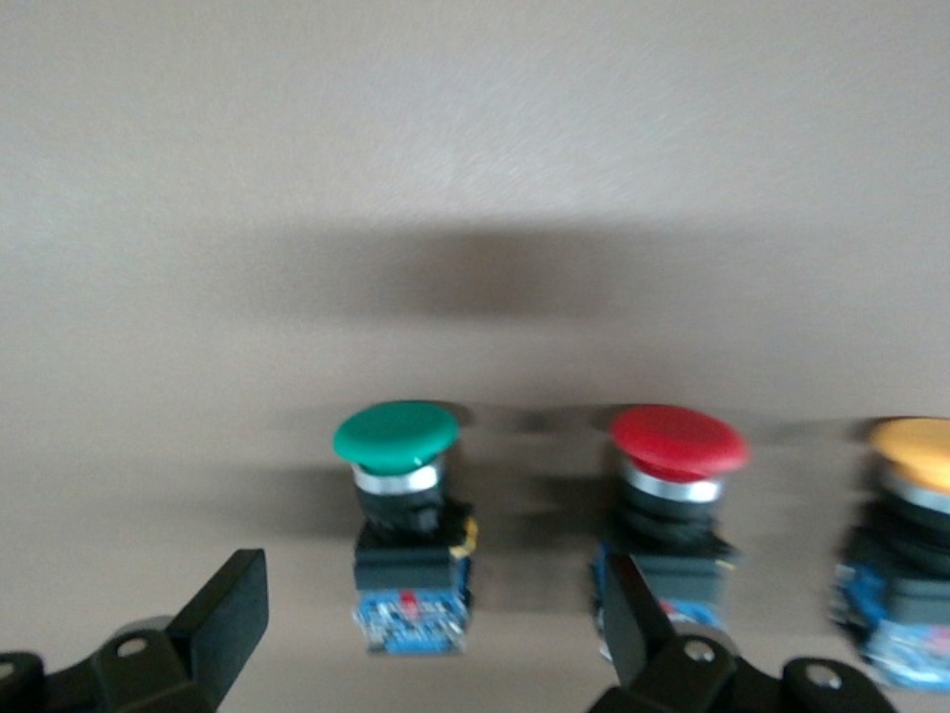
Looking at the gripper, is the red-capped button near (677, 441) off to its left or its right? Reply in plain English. For alignment with the red-capped button near (677, 441), the direction of travel is right.
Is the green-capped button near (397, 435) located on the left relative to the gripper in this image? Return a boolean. true
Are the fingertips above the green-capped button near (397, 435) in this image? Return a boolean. False.
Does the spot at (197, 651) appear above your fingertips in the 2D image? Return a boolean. False.
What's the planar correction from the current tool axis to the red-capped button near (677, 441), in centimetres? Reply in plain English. To line the gripper up with the red-capped button near (677, 441) in its own frame, it should move 7.0 cm right and 3.4 cm up.
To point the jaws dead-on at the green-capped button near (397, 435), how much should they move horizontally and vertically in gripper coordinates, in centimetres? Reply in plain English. To line the gripper up with the green-capped button near (397, 435) in its own frame, it should move 1.4 cm left and 3.4 cm up.
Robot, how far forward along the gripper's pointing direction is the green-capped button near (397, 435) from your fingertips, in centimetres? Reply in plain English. Ignoring sideways offset, the green-capped button near (397, 435) is ahead of the fingertips along the gripper's axis by 1.7 cm.
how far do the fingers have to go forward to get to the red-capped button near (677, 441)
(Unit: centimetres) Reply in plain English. Projected onto the approach axis, the distance from the fingertips to the red-capped button near (677, 441) comes to 0.9 cm.
